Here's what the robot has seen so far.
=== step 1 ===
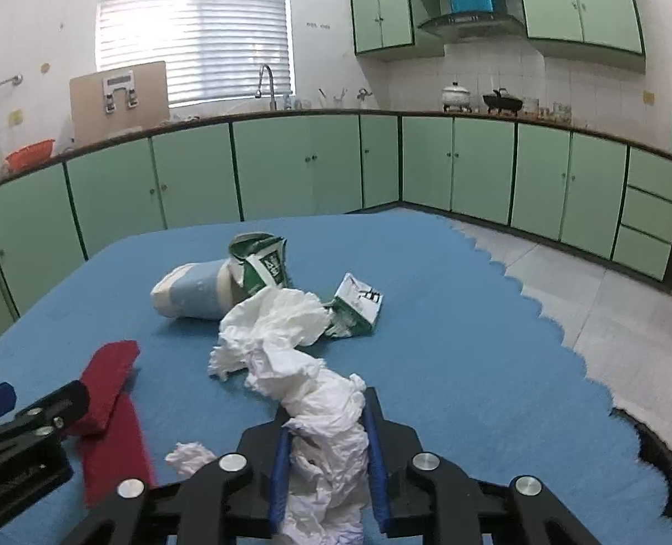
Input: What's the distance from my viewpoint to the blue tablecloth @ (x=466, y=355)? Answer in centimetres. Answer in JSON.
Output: {"result_cm": 21.4}
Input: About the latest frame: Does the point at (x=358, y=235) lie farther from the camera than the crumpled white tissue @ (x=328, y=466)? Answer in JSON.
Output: {"result": true}
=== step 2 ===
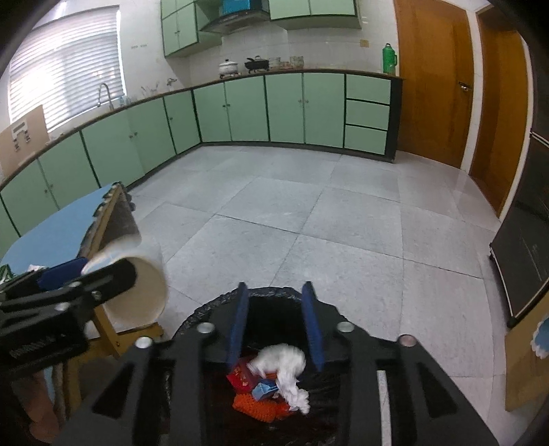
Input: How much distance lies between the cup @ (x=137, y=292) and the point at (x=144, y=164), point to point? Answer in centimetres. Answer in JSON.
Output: {"result_cm": 211.0}
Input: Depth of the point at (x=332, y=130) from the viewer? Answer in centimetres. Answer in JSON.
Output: {"result_cm": 168.4}
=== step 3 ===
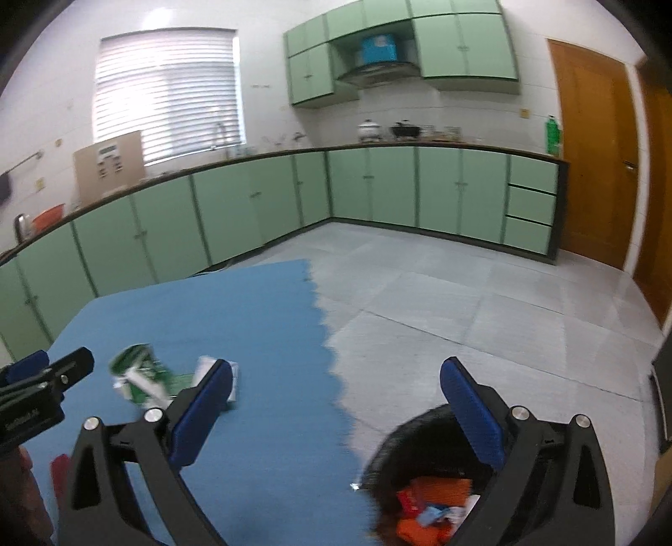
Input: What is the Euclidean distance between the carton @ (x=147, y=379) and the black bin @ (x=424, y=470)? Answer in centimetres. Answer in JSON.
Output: {"result_cm": 51.1}
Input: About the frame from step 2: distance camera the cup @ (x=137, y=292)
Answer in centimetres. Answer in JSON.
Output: {"result_cm": 11.2}
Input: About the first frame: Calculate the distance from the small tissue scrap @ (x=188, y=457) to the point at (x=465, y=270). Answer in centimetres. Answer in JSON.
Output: {"result_cm": 30.7}
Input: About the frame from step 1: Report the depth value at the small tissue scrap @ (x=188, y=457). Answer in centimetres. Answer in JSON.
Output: {"result_cm": 8.5}
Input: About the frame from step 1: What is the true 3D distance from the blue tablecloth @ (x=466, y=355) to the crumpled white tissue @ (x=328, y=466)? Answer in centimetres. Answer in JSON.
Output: {"result_cm": 15.8}
